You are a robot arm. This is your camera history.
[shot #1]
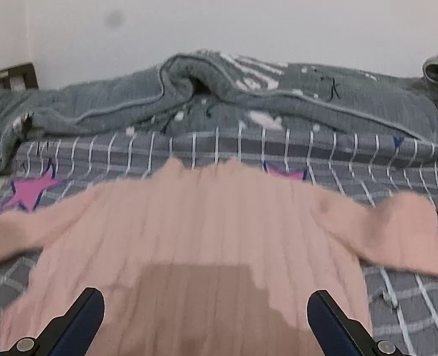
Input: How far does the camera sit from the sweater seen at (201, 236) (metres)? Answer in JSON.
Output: {"result_m": 0.283}
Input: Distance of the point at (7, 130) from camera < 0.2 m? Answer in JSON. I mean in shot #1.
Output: {"result": false}
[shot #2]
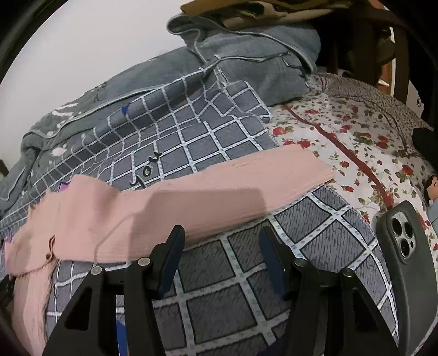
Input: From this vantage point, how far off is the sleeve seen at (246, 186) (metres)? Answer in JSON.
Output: {"result_m": 0.156}
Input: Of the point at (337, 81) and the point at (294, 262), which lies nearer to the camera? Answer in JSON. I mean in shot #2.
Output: {"result": "point at (294, 262)"}
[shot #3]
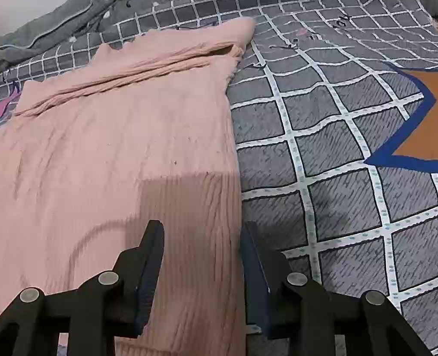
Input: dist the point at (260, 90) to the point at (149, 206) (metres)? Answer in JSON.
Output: {"result_m": 0.123}
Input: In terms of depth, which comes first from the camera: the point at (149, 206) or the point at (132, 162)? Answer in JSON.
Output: {"result": "point at (149, 206)"}
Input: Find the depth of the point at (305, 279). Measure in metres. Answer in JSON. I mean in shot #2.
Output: {"result_m": 0.061}
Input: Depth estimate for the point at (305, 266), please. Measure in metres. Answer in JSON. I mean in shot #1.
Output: {"result_m": 0.237}
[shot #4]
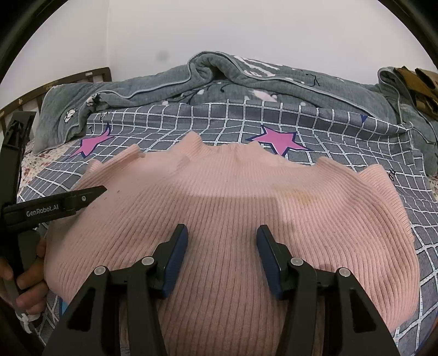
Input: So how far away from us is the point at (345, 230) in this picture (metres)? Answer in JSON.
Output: {"result_m": 0.108}
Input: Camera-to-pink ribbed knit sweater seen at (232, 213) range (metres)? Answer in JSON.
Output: {"result_m": 0.141}
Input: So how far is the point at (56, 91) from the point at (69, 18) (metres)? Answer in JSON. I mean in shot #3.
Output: {"result_m": 0.365}
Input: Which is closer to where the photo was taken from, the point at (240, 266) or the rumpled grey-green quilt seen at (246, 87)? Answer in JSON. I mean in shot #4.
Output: {"result": "point at (240, 266)"}
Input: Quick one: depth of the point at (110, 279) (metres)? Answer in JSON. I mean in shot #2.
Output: {"result_m": 0.061}
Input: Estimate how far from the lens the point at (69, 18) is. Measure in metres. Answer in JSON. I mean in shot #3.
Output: {"result_m": 0.500}
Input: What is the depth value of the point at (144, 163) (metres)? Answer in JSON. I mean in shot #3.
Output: {"result_m": 0.170}
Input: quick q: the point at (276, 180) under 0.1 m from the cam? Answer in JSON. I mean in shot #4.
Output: {"result": false}
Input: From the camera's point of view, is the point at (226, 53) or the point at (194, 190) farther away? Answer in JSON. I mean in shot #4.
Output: {"result": "point at (226, 53)"}
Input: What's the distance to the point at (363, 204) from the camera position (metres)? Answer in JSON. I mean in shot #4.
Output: {"result_m": 0.119}
